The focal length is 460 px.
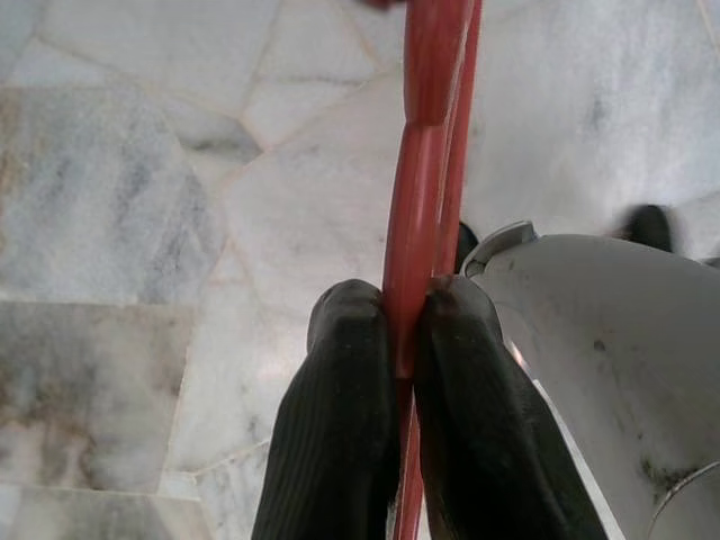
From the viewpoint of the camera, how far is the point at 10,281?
0.711 m

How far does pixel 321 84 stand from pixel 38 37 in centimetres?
41.6

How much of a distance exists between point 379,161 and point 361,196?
5.3 cm

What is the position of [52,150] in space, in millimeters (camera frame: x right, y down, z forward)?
(-466, -176, 674)

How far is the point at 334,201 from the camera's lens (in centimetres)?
64.3

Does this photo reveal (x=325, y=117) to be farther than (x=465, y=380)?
Yes

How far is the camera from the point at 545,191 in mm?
610

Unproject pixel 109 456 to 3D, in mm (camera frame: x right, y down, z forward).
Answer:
(-416, 304, 737)

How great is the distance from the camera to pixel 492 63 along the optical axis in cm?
59.4

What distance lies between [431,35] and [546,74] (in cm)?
60.5

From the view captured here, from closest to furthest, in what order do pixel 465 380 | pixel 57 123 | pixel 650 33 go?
pixel 465 380 < pixel 650 33 < pixel 57 123

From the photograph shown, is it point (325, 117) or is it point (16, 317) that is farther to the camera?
point (16, 317)

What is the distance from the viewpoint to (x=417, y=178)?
0.081 m

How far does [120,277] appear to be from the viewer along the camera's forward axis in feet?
2.271

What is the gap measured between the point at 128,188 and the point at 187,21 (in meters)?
0.249

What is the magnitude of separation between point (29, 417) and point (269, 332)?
437 millimetres

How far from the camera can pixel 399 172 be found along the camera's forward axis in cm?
8.3

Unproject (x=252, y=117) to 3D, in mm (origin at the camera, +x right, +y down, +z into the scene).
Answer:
(-158, -211, 637)

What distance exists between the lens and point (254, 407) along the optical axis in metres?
0.697

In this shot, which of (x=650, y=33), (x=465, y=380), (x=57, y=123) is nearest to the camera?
(x=465, y=380)

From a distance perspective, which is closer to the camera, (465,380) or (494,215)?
(465,380)

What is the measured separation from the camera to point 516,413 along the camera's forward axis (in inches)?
2.36

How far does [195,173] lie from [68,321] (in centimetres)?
31.6
